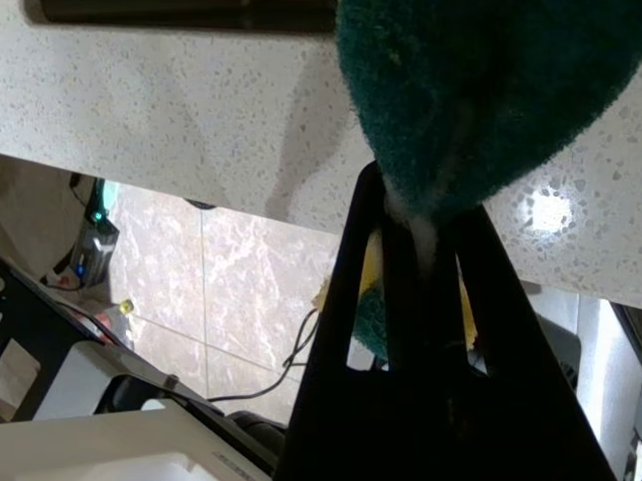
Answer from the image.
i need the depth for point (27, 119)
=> About 48.4 cm.
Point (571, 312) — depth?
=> About 89.7 cm.
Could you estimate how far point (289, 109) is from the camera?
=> About 33.7 cm.
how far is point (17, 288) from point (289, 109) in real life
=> About 38.4 cm.
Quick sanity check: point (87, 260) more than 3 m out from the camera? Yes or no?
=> No.
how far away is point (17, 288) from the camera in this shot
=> About 59.8 cm.
